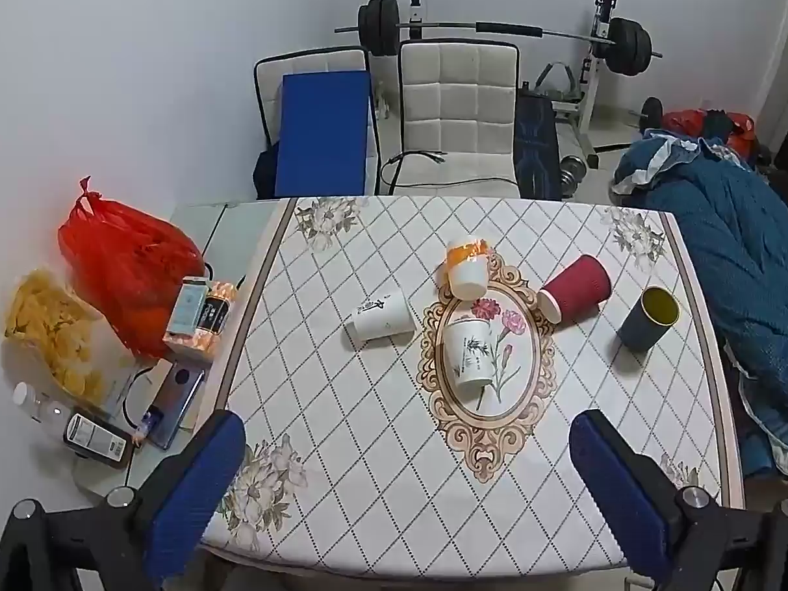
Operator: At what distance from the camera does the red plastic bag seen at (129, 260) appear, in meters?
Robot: ~0.584 m.
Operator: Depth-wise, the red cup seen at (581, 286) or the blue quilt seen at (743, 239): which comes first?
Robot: The red cup.
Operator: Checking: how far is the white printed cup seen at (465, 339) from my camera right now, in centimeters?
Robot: ~57.6 cm.
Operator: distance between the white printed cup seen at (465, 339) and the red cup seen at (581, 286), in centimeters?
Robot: ~21.7 cm.
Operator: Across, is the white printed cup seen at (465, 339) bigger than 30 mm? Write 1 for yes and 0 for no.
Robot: 1
